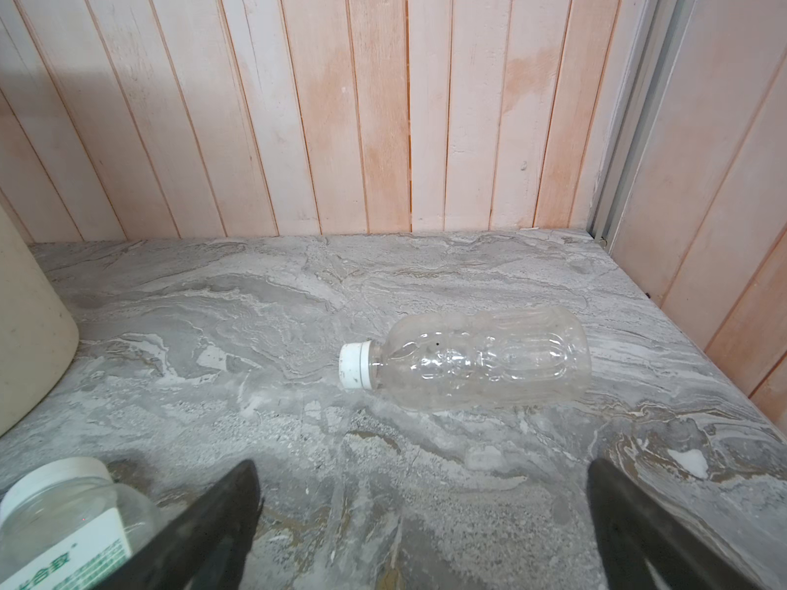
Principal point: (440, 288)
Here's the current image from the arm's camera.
From the spot where the gripper fingertips meet, where is the white bottle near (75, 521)? I want three numbers in cm, along the camera axes x right, y down, z forward.
Answer:
(-15.3, 4.7, 5.3)
